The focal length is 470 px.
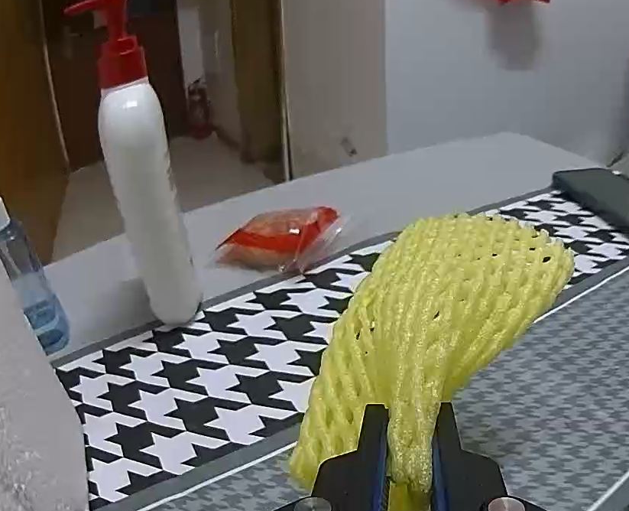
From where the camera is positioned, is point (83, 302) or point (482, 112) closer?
point (83, 302)

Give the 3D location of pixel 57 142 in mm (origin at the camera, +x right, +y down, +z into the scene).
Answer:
(-1925, -846, 3041)

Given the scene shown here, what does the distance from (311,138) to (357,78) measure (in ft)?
1.663

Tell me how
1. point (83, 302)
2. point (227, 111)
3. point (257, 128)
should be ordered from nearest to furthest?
1. point (83, 302)
2. point (257, 128)
3. point (227, 111)

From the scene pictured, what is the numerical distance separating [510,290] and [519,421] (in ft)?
0.295

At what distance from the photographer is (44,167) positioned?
2.425 m

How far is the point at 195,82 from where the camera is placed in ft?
11.356

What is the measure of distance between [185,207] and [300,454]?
2.408m

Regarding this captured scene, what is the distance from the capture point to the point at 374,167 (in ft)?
1.591

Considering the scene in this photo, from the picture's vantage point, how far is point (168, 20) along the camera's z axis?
10.463 feet

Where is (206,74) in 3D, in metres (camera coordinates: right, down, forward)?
(-0.866, -1.376, 3.371)

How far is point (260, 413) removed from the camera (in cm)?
21.9

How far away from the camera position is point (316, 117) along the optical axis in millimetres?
1778

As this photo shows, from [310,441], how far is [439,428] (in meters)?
0.038

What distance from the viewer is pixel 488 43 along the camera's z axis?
134.0cm

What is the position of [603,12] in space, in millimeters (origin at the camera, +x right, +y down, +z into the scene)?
(1107, -1036, 1468)

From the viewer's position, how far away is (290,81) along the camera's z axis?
6.348 feet

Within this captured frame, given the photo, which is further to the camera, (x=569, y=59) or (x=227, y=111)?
(x=227, y=111)

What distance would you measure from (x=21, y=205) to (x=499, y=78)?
1961mm

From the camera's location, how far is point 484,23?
4.257 ft

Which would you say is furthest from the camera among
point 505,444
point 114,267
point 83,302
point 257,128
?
point 257,128

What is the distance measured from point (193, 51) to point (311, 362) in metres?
3.686

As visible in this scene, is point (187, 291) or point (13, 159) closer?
point (187, 291)
